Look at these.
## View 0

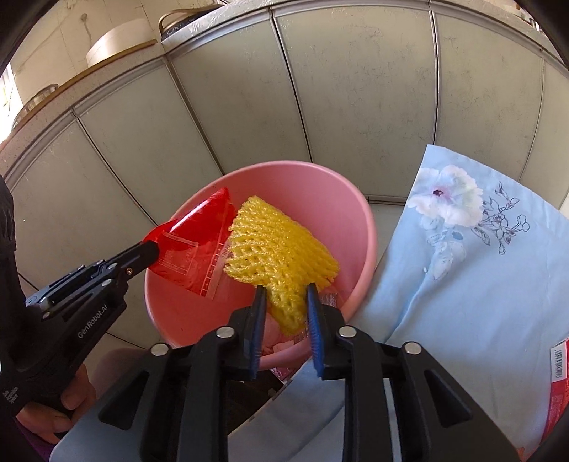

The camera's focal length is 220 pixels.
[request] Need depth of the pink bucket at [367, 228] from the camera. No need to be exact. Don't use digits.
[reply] One hundred sixty millimetres.
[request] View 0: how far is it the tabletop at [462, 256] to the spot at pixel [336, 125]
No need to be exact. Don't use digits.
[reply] Five hundred forty-nine millimetres.
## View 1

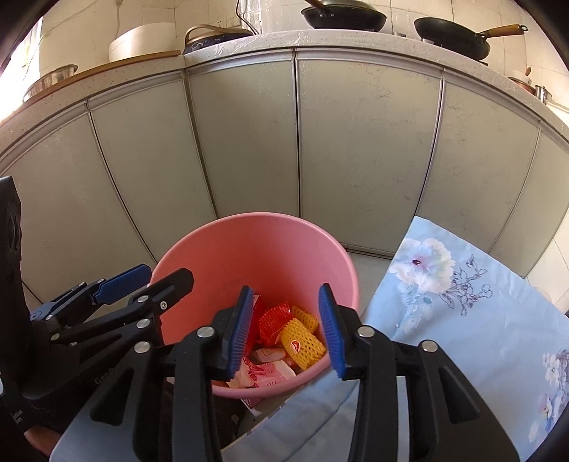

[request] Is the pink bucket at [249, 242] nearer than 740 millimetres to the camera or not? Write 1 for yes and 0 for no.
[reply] 1
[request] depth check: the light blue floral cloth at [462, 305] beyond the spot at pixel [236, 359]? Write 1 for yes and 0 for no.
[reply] 1
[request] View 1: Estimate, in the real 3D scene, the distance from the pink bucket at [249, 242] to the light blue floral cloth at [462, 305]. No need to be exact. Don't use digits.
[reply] Two hundred eighty-two millimetres.
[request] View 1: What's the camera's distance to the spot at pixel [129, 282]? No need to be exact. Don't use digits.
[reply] One hundred forty-six millimetres.
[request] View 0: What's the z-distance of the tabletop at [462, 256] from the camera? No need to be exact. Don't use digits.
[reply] One hundred twenty-five millimetres.
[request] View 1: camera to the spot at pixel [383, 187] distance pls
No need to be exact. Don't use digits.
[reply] Six hundred nine millimetres.
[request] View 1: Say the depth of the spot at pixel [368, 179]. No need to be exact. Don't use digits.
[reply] Six hundred nine millimetres.
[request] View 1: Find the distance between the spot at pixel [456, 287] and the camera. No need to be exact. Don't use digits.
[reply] One hundred eighty millimetres.
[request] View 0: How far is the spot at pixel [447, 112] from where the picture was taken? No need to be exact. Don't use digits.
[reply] Three hundred ninety-five millimetres.
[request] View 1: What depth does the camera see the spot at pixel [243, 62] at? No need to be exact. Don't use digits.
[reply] Four hundred seventy-seven millimetres.
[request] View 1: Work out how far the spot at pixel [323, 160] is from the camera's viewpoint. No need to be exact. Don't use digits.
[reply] Six hundred twenty millimetres.
